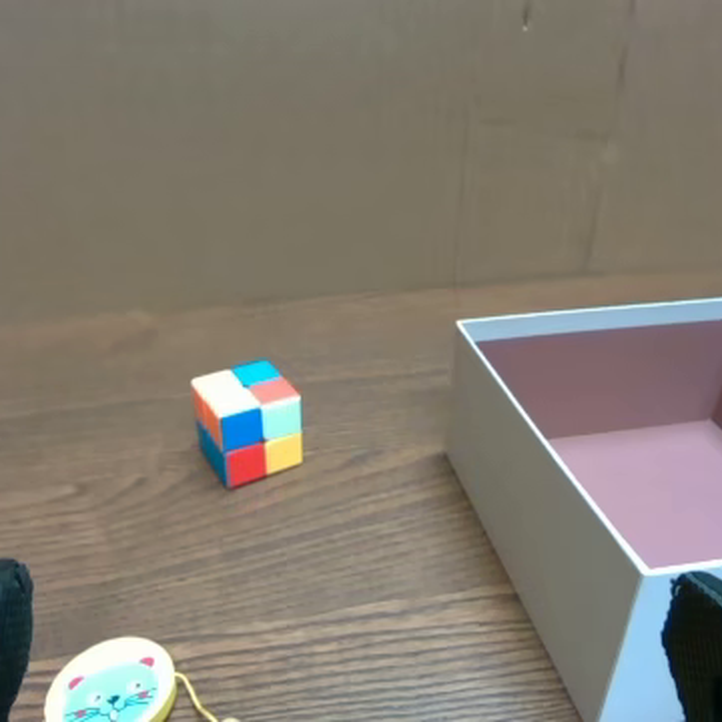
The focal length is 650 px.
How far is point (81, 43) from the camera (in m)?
0.487
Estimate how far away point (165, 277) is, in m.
0.588
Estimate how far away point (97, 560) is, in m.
0.330
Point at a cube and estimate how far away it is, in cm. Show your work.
Location: (245, 398)
Endpoints: (234, 368), (266, 476)
Size in the image = √((266 − 234)² + (476 − 368)²) = 113 px
Actual size ≈ 6.7 cm
Depth = focal length × actual size ÷ size in the image = 650 × 6.7 ÷ 113 = 38.5 cm
